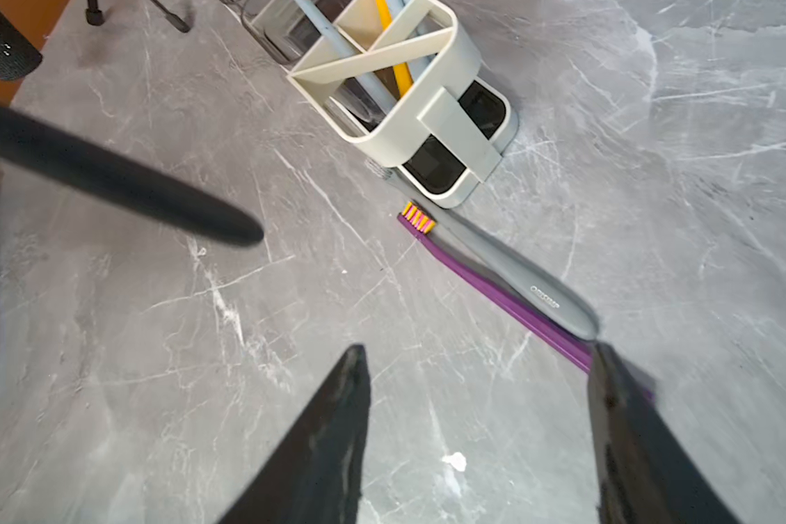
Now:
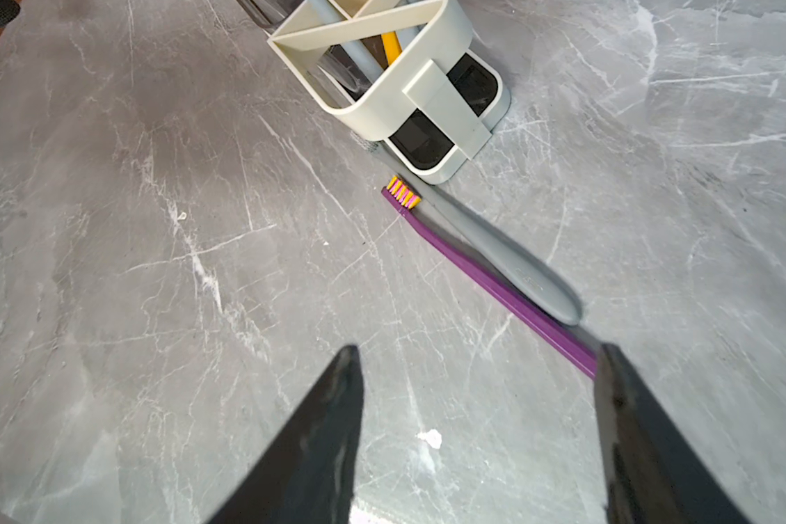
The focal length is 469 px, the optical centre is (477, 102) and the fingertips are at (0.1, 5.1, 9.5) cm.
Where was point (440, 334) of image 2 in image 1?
[460, 356]
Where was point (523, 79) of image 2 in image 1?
[530, 102]
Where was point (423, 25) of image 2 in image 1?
[434, 55]
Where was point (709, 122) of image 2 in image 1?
[711, 135]
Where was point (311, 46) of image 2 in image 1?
[328, 80]
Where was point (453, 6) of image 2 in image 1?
[462, 36]
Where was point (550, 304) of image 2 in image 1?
[567, 320]
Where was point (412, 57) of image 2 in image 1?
[425, 85]
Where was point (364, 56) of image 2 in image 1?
[378, 87]
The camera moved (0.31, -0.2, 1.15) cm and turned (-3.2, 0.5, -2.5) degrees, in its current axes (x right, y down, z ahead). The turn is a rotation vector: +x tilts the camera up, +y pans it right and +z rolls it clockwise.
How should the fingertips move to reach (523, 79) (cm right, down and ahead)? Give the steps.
Match in image 1: (530, 102)
Lens distortion: small
Corrected for the turn = (530, 102) rotated by (3.2, -0.5, 2.5) degrees = (526, 78)
Parallax in x = 526 − 523 = 3 px, too small to triangulate
Depth ≈ 31.7 cm
Right of the camera = (x − centre x) × depth ÷ focal length = (523 − 477) × 31.7 ÷ 469 = 3.1 cm
Down from the camera = (y − centre y) × depth ÷ focal length = (79 − 102) × 31.7 ÷ 469 = -1.6 cm
Offset = (right, down, depth) − fingertips = (3.1, -1.6, 31.7) − (0.1, 5.1, 9.5) = (3.0, -6.7, 22.2) cm
Would the fingertips close on that exact spot? no
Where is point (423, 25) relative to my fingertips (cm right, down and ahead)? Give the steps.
Match in image 1: (434, 55)
Lens distortion: small
Corrected for the turn = (434, 55) rotated by (3.2, -0.5, 2.5) degrees = (432, 26)
Parallax in x = 432 − 423 = 9 px, too small to triangulate
Depth ≈ 22.8 cm
Right of the camera ≈ -2.6 cm
Down from the camera ≈ -3.5 cm
Offset = (right, down, depth) − fingertips = (-2.6, -3.5, 22.8) − (0.1, 5.1, 9.5) = (-2.7, -8.6, 13.3) cm
Would the fingertips close on that exact spot? no
